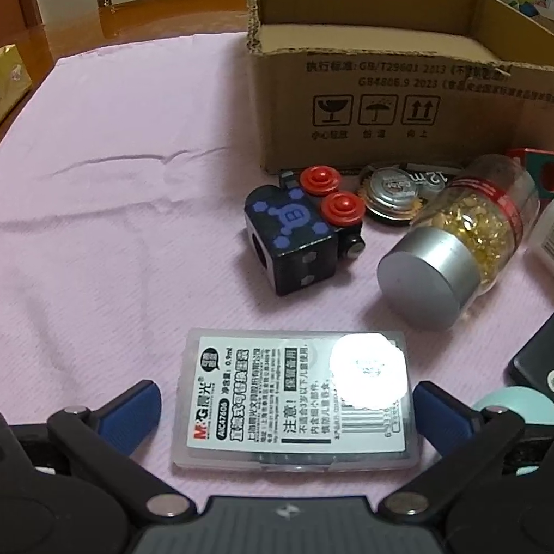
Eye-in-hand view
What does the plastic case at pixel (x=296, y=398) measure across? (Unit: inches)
Around 2 inches, I'd say.
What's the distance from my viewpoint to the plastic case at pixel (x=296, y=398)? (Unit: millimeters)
The plastic case at pixel (x=296, y=398) sits about 139 millimeters away.
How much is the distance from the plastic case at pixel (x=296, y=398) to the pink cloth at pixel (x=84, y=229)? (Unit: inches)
Around 6 inches, point to point.
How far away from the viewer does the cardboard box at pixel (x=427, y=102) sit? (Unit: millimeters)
I'd estimate 188 millimeters.
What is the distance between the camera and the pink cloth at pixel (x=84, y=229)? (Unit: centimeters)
20 centimeters.
